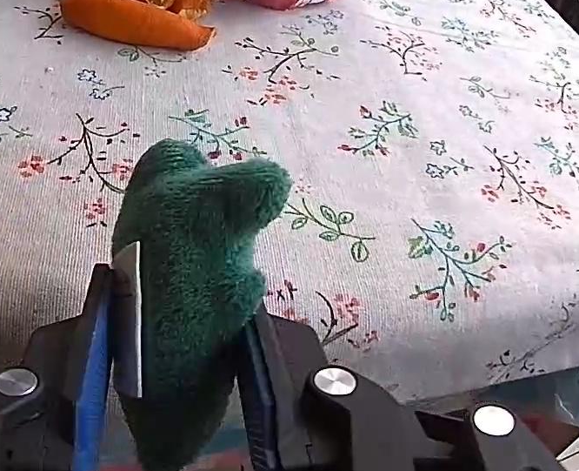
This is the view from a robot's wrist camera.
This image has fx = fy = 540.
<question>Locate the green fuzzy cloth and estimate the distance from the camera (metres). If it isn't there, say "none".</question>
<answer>column 196, row 267, 0.100 metres</answer>
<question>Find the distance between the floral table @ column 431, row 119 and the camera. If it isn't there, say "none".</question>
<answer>0.268 metres</answer>
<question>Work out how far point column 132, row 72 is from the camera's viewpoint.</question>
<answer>0.231 metres</answer>
